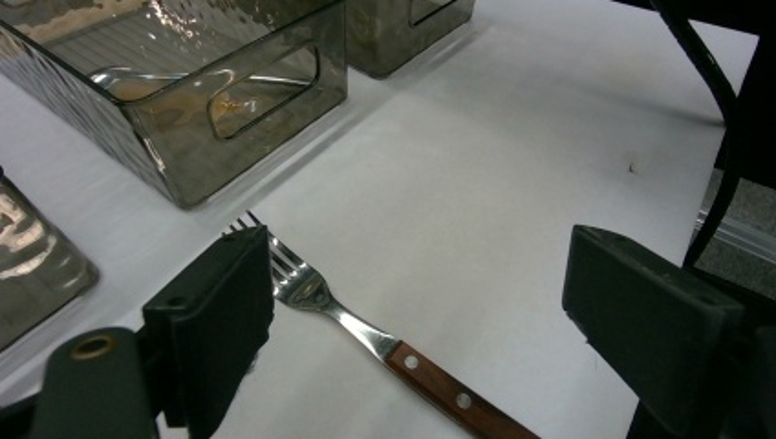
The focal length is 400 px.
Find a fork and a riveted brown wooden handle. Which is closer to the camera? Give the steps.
Fork: at (302, 293), depth ~ 20.1 cm
Riveted brown wooden handle: at (462, 405), depth ~ 16.4 cm
Comparison: 16.4 < 20.1
Answer: riveted brown wooden handle
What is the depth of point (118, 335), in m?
0.064
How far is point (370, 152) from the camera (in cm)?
27.2
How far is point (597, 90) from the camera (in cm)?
32.7
